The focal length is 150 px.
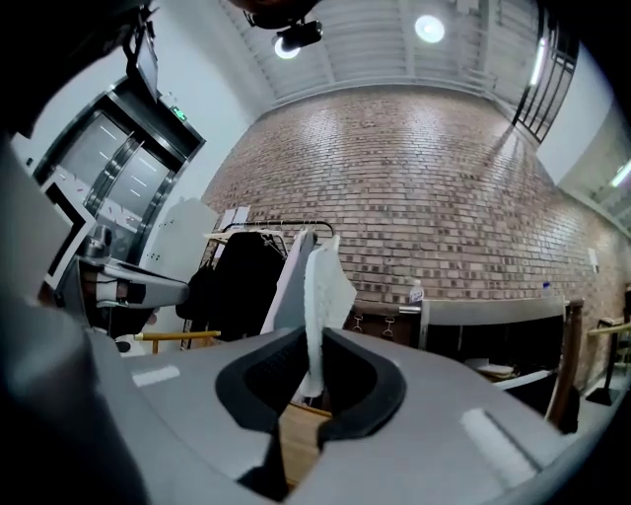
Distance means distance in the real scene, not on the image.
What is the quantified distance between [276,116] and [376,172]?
3.14 m

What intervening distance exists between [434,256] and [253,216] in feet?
5.34

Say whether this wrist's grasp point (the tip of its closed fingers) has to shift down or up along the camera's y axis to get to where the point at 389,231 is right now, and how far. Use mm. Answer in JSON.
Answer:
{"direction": "up", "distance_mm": 202}

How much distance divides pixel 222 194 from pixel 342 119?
2104 millimetres

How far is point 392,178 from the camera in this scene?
1.14 metres

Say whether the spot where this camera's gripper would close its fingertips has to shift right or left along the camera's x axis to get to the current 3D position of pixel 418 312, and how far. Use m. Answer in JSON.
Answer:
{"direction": "right", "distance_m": 0.333}

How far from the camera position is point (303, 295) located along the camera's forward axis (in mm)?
556

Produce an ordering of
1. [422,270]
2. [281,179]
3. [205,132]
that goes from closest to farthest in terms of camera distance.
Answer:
[422,270]
[281,179]
[205,132]

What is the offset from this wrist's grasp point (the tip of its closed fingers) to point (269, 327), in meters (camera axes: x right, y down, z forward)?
(-0.174, 0.236, 0.412)

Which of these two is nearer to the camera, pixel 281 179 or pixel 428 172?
pixel 428 172

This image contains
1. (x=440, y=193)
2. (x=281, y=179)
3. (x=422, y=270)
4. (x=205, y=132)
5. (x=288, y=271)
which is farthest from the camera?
(x=205, y=132)

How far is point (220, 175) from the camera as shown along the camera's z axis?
2.26 metres

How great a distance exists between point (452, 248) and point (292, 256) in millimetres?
1040

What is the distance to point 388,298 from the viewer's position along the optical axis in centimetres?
84.5

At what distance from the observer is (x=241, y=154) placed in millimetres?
2305

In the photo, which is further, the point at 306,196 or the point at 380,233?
the point at 306,196

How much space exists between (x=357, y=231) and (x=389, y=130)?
146.7 centimetres

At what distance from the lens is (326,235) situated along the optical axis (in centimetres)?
113.5

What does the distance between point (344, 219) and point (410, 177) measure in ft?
2.36

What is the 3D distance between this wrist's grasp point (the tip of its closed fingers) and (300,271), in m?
0.49

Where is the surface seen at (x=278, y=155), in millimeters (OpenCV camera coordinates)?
(-531, -1337, 1813)

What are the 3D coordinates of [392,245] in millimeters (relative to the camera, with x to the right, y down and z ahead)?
(518, -48, 953)

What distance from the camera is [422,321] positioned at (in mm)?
384

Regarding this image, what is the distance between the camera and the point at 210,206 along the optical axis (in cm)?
192.6

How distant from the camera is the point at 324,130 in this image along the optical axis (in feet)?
5.72

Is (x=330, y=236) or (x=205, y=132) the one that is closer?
(x=330, y=236)

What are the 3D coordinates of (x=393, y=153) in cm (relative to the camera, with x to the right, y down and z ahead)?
(77.2, -99.5, 124.1)
